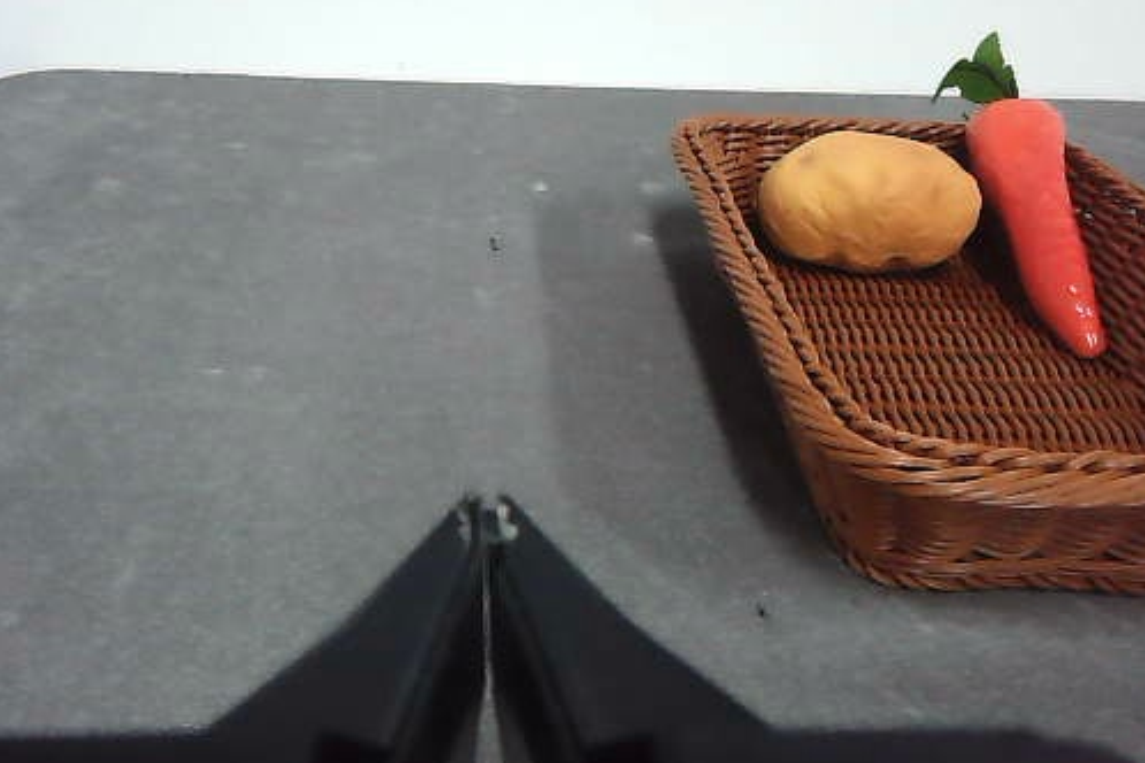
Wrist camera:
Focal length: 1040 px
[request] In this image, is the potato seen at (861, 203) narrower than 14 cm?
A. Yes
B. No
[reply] A
